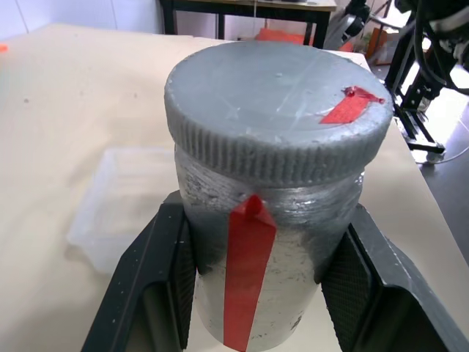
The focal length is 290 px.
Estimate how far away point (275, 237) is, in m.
0.059
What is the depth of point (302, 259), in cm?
6.5
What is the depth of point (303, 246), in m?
0.062
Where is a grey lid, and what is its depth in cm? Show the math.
Location: (246, 103)
Endpoints: (165, 109), (390, 118)
Span in pixels = √((390 − 165)² + (118 − 109)²) = 225 px
Physical span ≈ 4.6 cm
Depth = focal length × physical span / span in pixels = 290 × 4.6 / 225 = 5.9 cm
